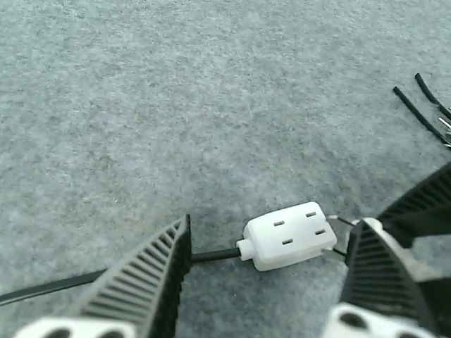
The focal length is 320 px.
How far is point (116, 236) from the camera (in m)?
0.162
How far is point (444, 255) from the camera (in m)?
0.184
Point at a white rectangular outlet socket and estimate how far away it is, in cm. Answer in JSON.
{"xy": [288, 234], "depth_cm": 15.7}
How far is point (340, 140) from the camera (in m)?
0.210
